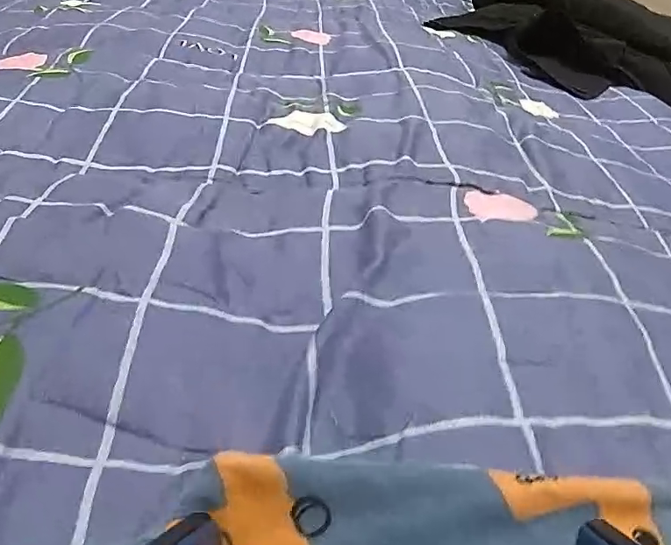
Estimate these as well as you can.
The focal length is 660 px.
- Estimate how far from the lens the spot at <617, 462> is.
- 7.1 inches or so.
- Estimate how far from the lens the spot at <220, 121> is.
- 15.2 inches or so.
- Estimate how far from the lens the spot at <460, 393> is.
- 7.8 inches or so.
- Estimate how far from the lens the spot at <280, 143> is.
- 14.5 inches or so.
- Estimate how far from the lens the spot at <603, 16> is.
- 32.3 inches or so.
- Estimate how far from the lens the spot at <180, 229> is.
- 10.6 inches or so.
